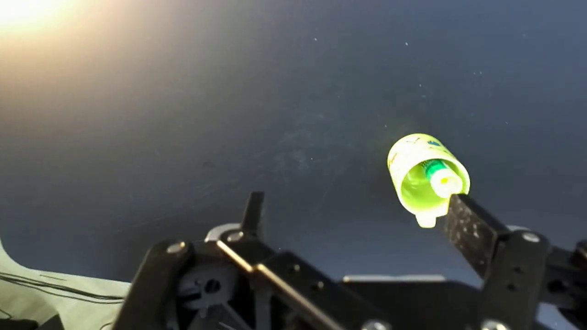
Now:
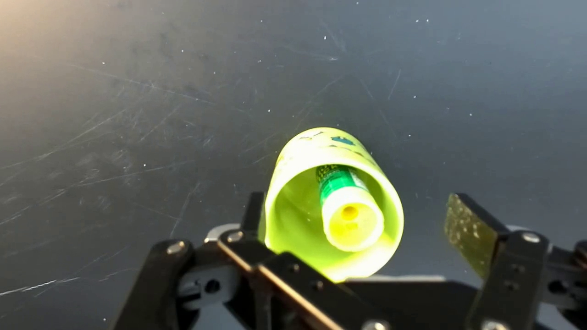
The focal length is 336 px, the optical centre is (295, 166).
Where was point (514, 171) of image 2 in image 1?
[534, 155]
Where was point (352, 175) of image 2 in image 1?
[443, 162]
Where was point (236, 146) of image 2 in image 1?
[365, 146]
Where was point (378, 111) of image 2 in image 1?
[450, 123]
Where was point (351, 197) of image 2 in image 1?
[446, 174]
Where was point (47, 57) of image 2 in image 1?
[265, 103]
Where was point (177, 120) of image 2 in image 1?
[332, 133]
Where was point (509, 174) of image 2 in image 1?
[531, 157]
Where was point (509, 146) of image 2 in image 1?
[531, 140]
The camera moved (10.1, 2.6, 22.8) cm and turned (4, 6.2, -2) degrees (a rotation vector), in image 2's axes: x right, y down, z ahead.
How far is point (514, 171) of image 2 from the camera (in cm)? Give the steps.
Same point in image 1: (534, 155)
Lens distortion: small
Without the rotation = (534, 155) rotated by (-4, -6.2, 2) degrees = (483, 186)
Disparity in x = 483 - 514 = -31 px
Pixels from centre = 483 - 295 = 188 px
Depth = (focal length * move right - pixels from centre * move ahead) / disparity = (336 * 10.1 - 188 * 22.8) / (-31) = (3393.6 - 4286.4) / (-31) = -892.8 / (-31) = 28.8 cm
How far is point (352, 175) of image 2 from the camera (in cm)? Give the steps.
Same point in image 1: (443, 162)
Lens distortion: small
Without the rotation = (443, 162) rotated by (-4, -6.2, 2) degrees = (401, 190)
Disparity in x = 401 - 352 = 49 px
Pixels from centre = 401 - 295 = 106 px
Depth = (focal length * move right - pixels from centre * move ahead) / disparity = (336 * 10.1 - 106 * 22.8) / 49 = (3393.6 - 2416.8) / 49 = 976.8 / 49 = 19.9 cm
